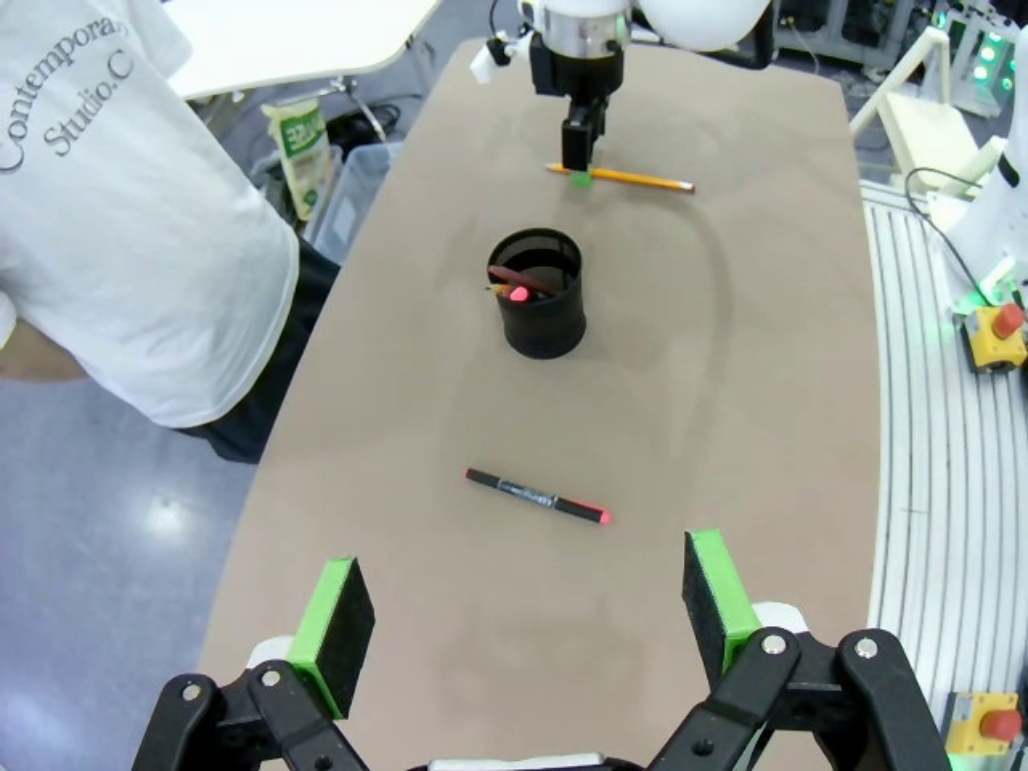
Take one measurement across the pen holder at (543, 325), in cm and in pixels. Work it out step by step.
Real size ≈ 12.3 cm
Opposite edges: (528, 231), (557, 356)
Size in the image = √((557 − 528)² + (356 − 231)²) = 128 px
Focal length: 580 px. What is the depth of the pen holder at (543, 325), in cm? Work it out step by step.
Distance = focal length × real size ÷ size in the image = 580 × 12.3 ÷ 128 = 55.7 cm
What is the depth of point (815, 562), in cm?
45.4
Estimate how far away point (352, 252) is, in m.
0.662
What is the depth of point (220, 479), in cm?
163.2
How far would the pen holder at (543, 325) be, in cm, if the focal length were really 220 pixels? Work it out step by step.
Distance = focal length × real size ÷ size in the image = 220 × 12.3 ÷ 128 = 21.1 cm
